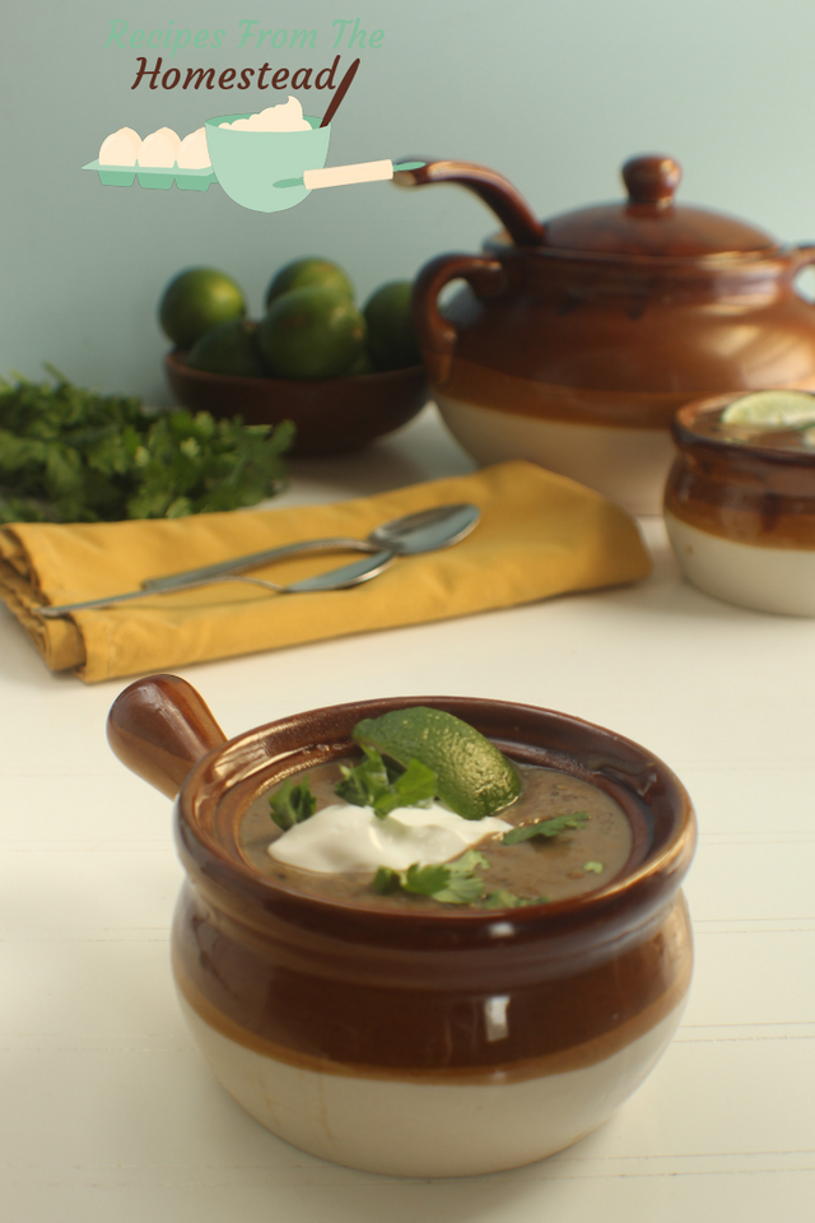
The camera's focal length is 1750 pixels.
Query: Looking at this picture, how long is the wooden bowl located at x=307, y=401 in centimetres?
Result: Around 12.0 cm
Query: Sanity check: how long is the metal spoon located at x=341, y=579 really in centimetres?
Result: Around 18.9 cm
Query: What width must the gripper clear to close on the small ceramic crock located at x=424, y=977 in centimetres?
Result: Around 11.9 cm
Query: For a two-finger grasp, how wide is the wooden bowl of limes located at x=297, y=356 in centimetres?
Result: Around 13.3 cm
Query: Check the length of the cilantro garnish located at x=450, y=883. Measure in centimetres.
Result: Around 4.3 cm
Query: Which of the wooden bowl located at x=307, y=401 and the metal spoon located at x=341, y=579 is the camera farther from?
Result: The wooden bowl
